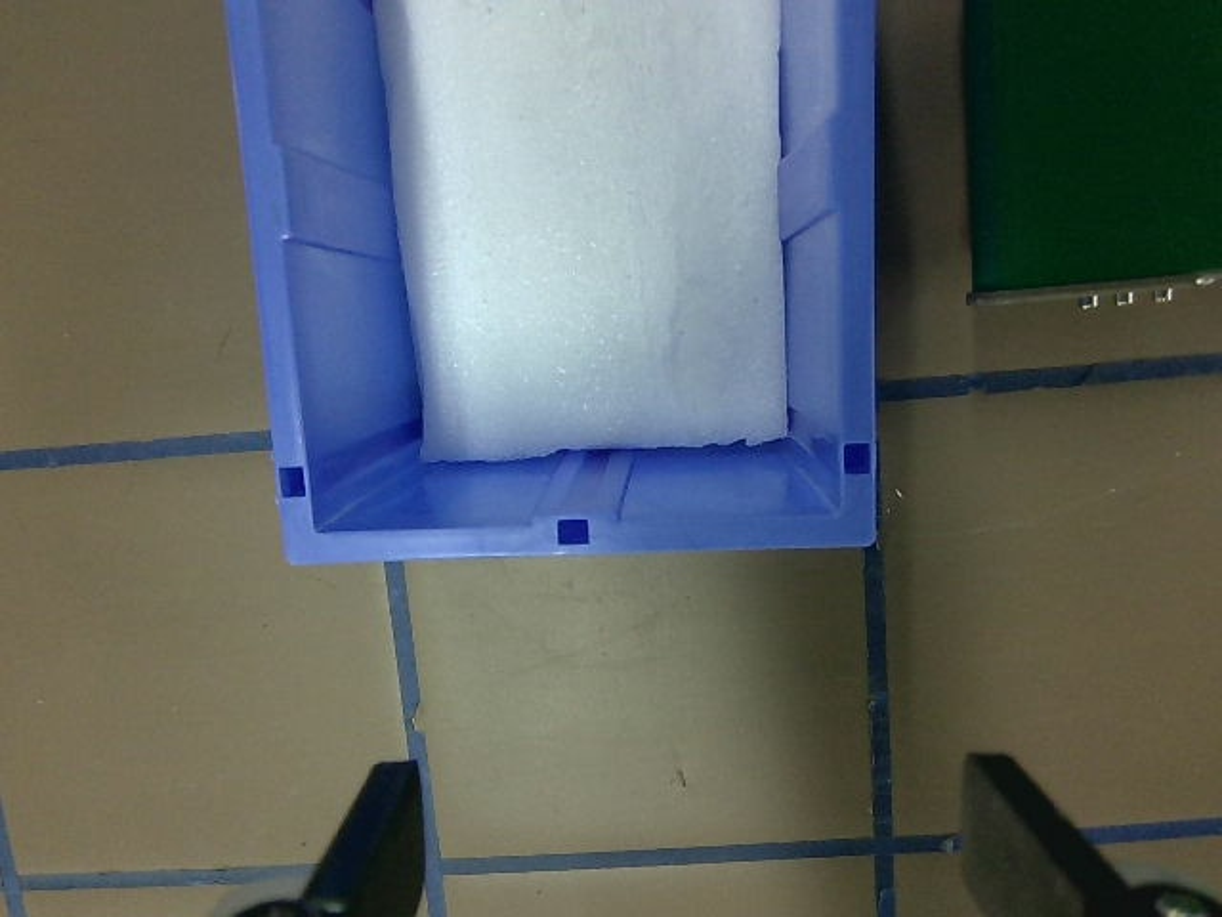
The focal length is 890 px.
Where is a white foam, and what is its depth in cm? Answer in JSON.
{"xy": [587, 144], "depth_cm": 37.8}
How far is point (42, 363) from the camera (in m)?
0.440
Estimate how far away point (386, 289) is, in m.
0.379
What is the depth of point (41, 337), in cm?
43.8
